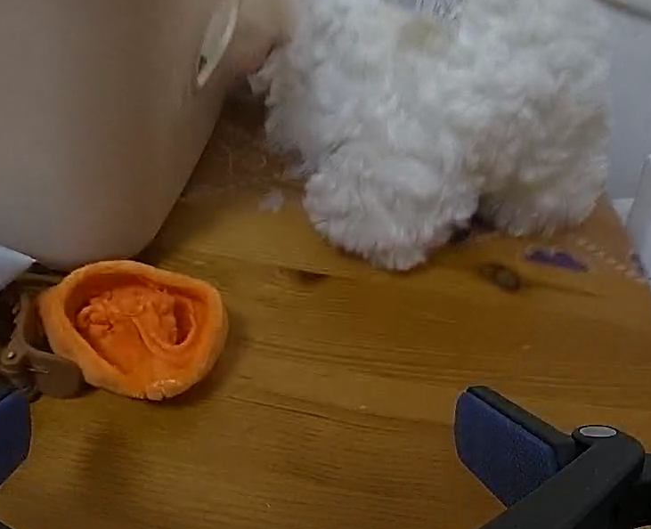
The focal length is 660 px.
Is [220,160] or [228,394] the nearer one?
[228,394]

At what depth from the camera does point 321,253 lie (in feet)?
0.887

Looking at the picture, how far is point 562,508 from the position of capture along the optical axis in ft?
0.241

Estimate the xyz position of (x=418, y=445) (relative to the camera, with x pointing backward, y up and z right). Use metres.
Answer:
(-0.203, -0.057, 0.030)

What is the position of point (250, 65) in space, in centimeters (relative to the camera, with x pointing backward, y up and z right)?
(-33.4, 10.4, -3.8)

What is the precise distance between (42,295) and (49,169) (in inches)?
1.66

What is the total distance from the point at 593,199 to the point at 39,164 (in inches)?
9.35

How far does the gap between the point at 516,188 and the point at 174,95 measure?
14.3 centimetres

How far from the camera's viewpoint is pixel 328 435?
200mm

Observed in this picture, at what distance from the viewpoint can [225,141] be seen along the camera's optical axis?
1.077ft

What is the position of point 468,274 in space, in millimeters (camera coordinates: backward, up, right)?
(-276, -5, 61)

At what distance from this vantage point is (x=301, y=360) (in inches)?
8.79

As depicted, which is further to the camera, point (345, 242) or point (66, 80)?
point (345, 242)

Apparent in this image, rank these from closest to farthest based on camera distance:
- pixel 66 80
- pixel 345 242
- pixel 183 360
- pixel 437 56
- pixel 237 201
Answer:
1. pixel 66 80
2. pixel 183 360
3. pixel 437 56
4. pixel 345 242
5. pixel 237 201

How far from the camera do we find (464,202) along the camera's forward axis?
24.3 centimetres

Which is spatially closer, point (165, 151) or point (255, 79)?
point (165, 151)

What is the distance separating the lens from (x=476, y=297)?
26.6 centimetres

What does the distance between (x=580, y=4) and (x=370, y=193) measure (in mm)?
108

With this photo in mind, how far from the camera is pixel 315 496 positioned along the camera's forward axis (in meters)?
0.182

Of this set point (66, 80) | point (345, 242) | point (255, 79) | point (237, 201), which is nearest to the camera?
point (66, 80)

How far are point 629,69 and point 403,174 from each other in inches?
11.49

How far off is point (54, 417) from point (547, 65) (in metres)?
0.203

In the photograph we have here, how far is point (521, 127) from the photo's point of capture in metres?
0.231
